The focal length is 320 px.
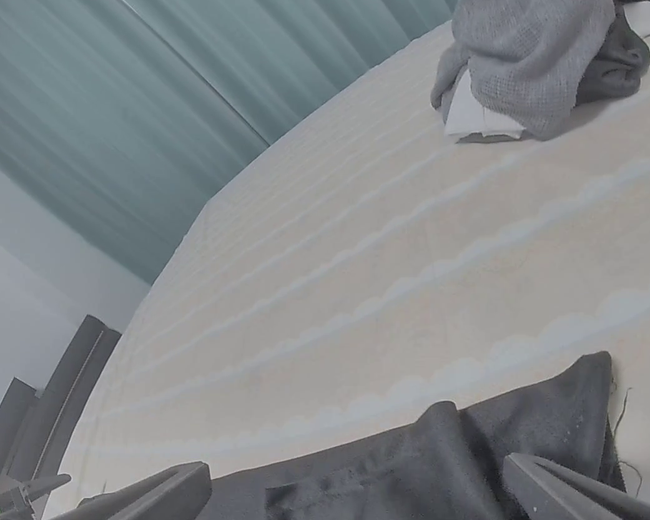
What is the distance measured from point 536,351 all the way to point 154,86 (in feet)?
6.30

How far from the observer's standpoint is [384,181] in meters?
0.35

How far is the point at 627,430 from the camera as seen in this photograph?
0.08 metres

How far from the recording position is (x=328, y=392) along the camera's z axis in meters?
0.20

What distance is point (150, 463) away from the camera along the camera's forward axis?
0.31 meters

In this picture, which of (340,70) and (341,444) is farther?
(340,70)

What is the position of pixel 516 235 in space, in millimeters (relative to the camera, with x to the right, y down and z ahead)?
(117, -18, 180)

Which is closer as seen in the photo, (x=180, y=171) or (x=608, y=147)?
(x=608, y=147)

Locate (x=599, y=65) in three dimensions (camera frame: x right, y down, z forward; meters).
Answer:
(0.209, -0.161, 0.183)

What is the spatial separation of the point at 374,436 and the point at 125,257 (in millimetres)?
2788

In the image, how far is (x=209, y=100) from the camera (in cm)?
152.6

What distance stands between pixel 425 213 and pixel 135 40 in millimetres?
1795

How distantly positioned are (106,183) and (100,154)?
8.69 inches

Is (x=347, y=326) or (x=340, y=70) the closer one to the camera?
(x=347, y=326)

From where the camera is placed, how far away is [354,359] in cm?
20.5

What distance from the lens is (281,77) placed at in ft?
4.59

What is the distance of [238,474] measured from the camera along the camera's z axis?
0.20 metres

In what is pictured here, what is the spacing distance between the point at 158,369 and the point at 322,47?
138.5 centimetres

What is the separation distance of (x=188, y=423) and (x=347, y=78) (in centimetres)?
147.4

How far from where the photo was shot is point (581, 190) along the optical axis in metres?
0.17

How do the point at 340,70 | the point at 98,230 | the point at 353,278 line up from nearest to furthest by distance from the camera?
the point at 353,278
the point at 340,70
the point at 98,230

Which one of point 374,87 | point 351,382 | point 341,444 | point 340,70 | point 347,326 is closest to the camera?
point 341,444

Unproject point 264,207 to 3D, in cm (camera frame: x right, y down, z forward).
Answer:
(-12.1, -10.6, 64.8)
